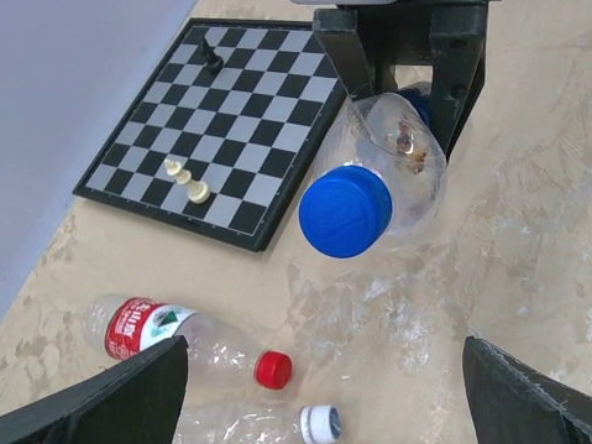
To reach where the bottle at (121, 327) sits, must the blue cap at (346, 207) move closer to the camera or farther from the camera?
farther
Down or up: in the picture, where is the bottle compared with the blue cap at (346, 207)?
down
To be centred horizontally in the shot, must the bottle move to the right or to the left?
right
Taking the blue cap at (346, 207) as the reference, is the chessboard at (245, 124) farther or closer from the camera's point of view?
farther
